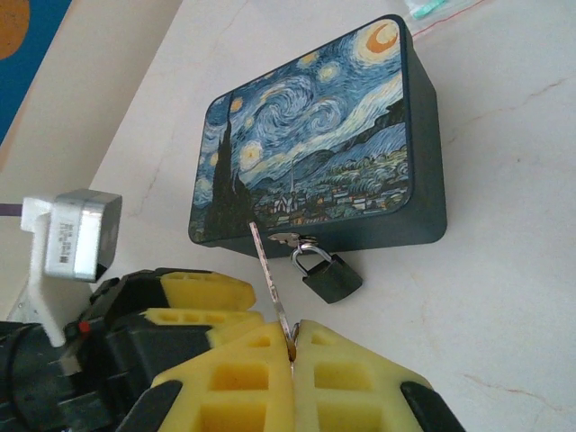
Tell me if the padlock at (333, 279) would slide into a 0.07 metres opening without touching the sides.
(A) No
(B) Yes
(B) Yes

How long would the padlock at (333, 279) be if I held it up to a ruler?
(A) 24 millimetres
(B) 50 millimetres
(B) 50 millimetres

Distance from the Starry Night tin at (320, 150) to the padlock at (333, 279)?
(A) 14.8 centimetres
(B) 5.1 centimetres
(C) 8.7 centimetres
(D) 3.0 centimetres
(C) 8.7 centimetres

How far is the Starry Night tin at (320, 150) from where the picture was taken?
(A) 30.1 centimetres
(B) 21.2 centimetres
(B) 21.2 centimetres

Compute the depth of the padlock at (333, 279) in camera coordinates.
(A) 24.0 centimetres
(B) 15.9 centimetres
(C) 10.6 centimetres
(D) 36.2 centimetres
(A) 24.0 centimetres

